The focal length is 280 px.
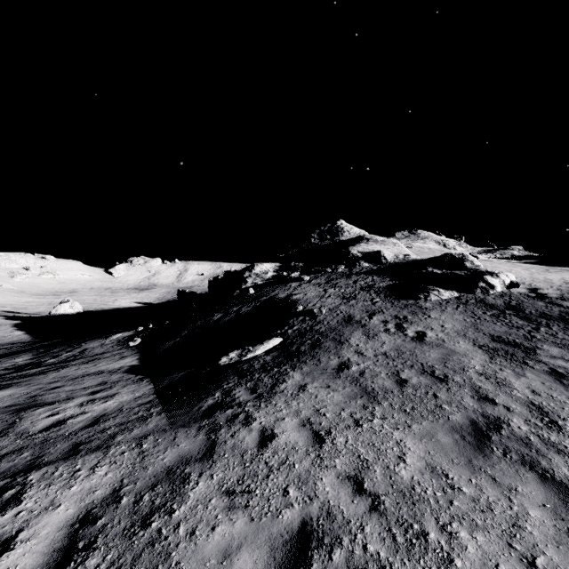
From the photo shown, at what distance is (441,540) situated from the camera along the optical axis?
356 centimetres

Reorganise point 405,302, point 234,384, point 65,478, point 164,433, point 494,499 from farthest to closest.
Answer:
point 405,302 → point 234,384 → point 164,433 → point 65,478 → point 494,499

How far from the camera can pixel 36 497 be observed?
4.69 metres

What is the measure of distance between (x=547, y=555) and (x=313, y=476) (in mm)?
2959

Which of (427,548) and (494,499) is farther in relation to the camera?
(494,499)

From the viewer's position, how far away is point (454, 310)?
47.1 ft

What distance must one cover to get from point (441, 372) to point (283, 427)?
4.97m

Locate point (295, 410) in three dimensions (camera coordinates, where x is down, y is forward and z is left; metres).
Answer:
(3.05, 6.90, -0.27)

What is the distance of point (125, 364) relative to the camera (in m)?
14.5

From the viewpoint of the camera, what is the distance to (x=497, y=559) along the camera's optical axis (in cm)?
331

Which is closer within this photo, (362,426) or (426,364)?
(362,426)

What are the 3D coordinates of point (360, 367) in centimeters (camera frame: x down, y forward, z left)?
(266, 910, -243)

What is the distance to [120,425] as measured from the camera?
7020 millimetres

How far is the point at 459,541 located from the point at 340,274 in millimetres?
24719

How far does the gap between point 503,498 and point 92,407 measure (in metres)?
9.90

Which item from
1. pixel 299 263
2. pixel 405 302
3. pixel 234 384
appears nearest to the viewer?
pixel 234 384

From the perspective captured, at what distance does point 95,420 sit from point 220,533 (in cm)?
556

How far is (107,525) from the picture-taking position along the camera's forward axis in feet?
13.6

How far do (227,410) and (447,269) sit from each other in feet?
71.1

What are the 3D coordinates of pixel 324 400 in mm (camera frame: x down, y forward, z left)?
(2974, 7293, -1014)

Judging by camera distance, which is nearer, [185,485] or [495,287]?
[185,485]

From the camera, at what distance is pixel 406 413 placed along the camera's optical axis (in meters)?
6.40

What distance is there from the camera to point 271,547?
362cm
